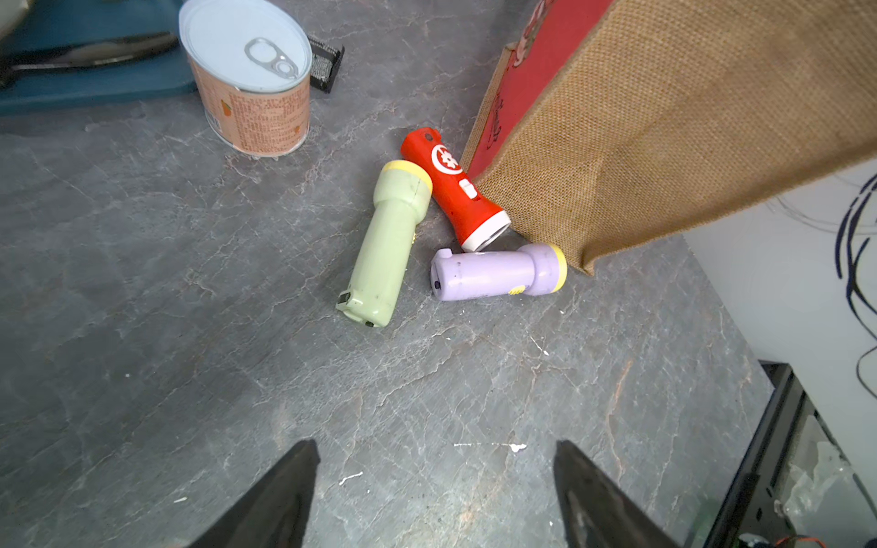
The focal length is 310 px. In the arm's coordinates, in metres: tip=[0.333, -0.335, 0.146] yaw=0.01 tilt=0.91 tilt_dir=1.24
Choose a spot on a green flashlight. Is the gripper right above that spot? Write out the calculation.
Green flashlight: at (387, 247)
Spot straight below the gripper: (356, 426)
Gap right in the image ~ 0.005 m
Gap up in the image ~ 0.114 m
Image right, in the arm's axes = (cos(yaw), sin(yaw)) = (cos(0.01), sin(0.01)) = (1.000, 0.010)
Image up, in the arm's axes = (-sin(yaw), cos(yaw)) = (-0.010, 1.000)
Move = gap right * image right + gap up * image up = 0.005 * (1.000, 0.010) + 0.114 * (-0.010, 1.000) = (0.004, 0.114) m
Goal = tip + move = (0.333, -0.335) + (0.004, 0.114) = (0.337, -0.221) m
Length of the move = sqrt(0.004**2 + 0.114**2) = 0.114 m
Lined up (within 0.02 m)? 0.114 >= 0.02, so no
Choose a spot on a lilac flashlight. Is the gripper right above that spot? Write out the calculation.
Lilac flashlight: at (496, 272)
Spot straight below the gripper: (356, 426)
Gap right in the image ~ 0.099 m
Gap up in the image ~ 0.109 m
Image right, in the arm's axes = (cos(yaw), sin(yaw)) = (cos(0.01), sin(0.01)) = (1.000, 0.010)
Image up, in the arm's axes = (-sin(yaw), cos(yaw)) = (-0.010, 1.000)
Move = gap right * image right + gap up * image up = 0.099 * (1.000, 0.010) + 0.109 * (-0.010, 1.000) = (0.098, 0.110) m
Goal = tip + move = (0.333, -0.335) + (0.098, 0.110) = (0.431, -0.225) m
Length of the move = sqrt(0.098**2 + 0.110**2) = 0.147 m
Lined up (within 0.02 m)? 0.147 >= 0.02, so no
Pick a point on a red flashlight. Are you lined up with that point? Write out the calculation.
Red flashlight: at (455, 188)
Spot straight below the gripper: (356, 426)
Gap right in the image ~ 0.062 m
Gap up in the image ~ 0.177 m
Image right, in the arm's axes = (cos(yaw), sin(yaw)) = (cos(0.01), sin(0.01)) = (1.000, 0.010)
Image up, in the arm's axes = (-sin(yaw), cos(yaw)) = (-0.010, 1.000)
Move = gap right * image right + gap up * image up = 0.062 * (1.000, 0.010) + 0.177 * (-0.010, 1.000) = (0.060, 0.178) m
Goal = tip + move = (0.333, -0.335) + (0.060, 0.178) = (0.393, -0.157) m
Length of the move = sqrt(0.060**2 + 0.178**2) = 0.188 m
Lined up (within 0.02 m)? 0.188 >= 0.02, so no
